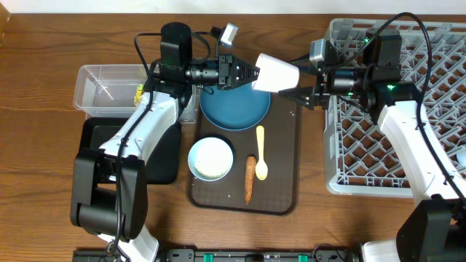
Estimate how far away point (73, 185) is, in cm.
46.2
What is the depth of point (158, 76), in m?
0.662
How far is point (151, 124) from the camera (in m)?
0.537
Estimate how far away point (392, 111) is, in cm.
53.0
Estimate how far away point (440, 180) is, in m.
0.444
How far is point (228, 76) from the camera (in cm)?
68.3
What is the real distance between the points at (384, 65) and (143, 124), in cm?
42.8
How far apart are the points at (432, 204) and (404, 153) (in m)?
0.103
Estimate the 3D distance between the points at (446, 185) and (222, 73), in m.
0.445
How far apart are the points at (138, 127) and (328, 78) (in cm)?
36.3
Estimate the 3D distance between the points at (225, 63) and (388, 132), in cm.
32.3
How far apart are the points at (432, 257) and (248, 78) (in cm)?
44.5
